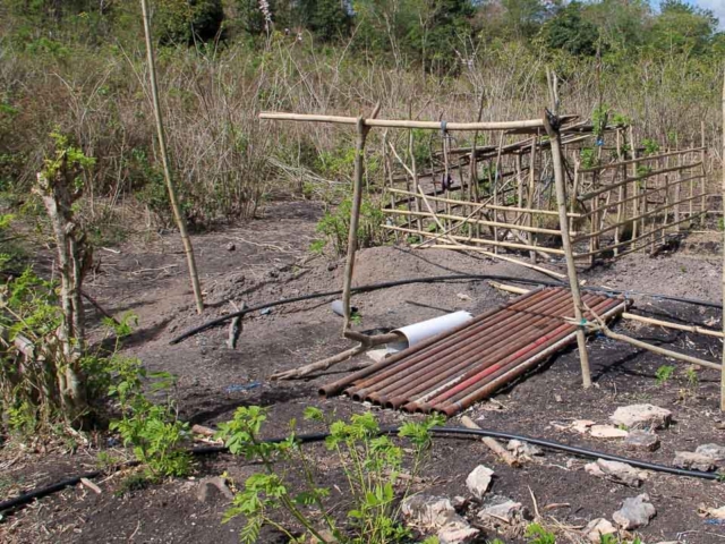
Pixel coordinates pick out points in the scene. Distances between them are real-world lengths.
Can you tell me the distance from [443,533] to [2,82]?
7885mm

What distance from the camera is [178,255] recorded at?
7160 mm

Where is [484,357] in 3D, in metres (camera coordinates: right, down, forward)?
(0.70, 0.49, 4.38)

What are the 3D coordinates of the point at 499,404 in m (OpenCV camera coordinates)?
(0.70, 0.67, 3.89)

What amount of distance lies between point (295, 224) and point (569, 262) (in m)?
5.03

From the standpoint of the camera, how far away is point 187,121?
27.5ft

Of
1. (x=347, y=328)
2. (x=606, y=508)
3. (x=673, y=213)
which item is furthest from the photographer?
(x=673, y=213)

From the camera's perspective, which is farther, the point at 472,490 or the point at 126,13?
the point at 126,13

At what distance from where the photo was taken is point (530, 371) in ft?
14.1

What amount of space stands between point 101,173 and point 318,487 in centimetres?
619

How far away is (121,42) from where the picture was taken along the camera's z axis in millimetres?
11086

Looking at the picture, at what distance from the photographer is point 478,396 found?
3.88 meters

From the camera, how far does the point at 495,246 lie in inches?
257

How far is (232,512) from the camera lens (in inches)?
84.0

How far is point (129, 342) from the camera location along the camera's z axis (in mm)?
5113

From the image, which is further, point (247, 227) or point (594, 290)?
point (247, 227)

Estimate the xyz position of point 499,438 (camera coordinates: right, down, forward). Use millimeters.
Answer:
(603, 733, 3365)

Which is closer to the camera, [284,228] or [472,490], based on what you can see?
[472,490]

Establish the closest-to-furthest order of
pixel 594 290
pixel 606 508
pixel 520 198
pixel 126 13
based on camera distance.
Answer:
pixel 606 508
pixel 594 290
pixel 520 198
pixel 126 13

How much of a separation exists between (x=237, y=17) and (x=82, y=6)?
151 inches

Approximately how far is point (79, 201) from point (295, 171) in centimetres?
323

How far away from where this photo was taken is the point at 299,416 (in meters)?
3.73

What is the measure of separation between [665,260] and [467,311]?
2.05m
